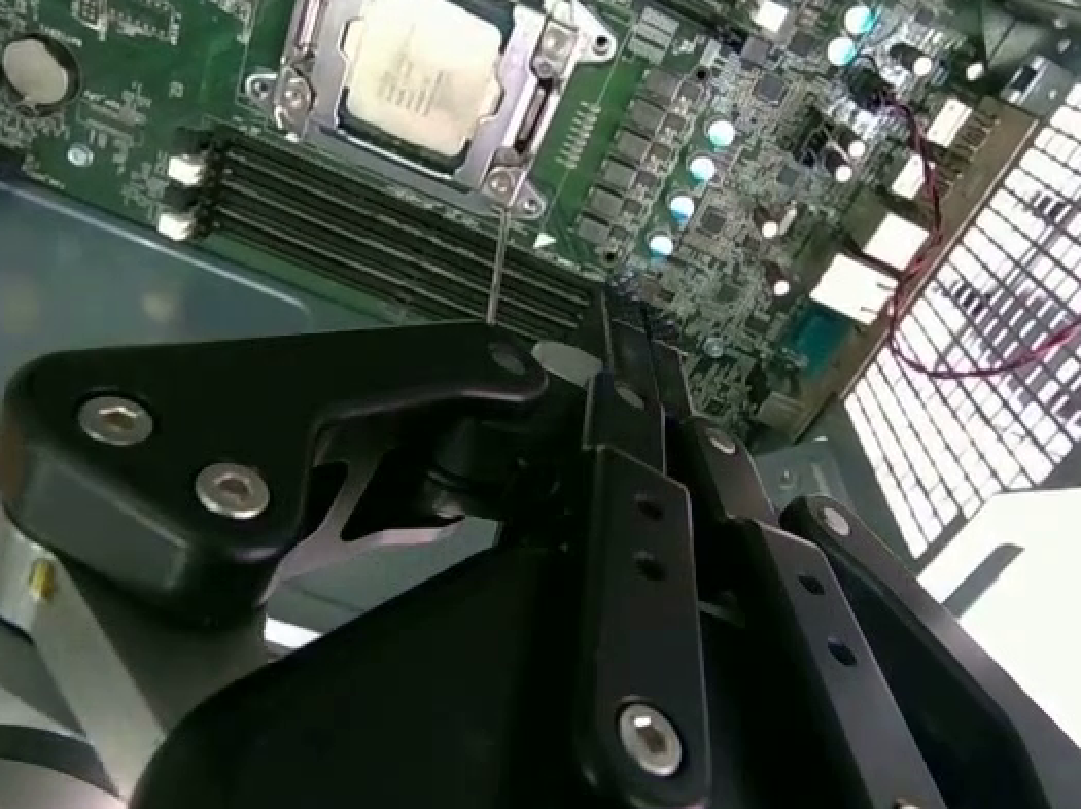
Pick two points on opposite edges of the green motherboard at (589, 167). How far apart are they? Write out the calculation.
Actual size ≈ 29.2 cm
Edges: (21, 167), (898, 167)
Apparent size = 898 - 21 = 877 px
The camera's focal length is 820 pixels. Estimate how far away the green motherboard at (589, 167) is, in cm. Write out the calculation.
Depth = focal length · actual size / apparent size = 820 · 29.2 / 877 = 27.3 cm
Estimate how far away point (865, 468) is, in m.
0.239
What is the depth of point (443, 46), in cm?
24.3
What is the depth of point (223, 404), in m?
0.082
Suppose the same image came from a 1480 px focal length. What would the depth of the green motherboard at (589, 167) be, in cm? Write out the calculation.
Depth = focal length · actual size / apparent size = 1480 · 29.2 / 877 = 49.3 cm
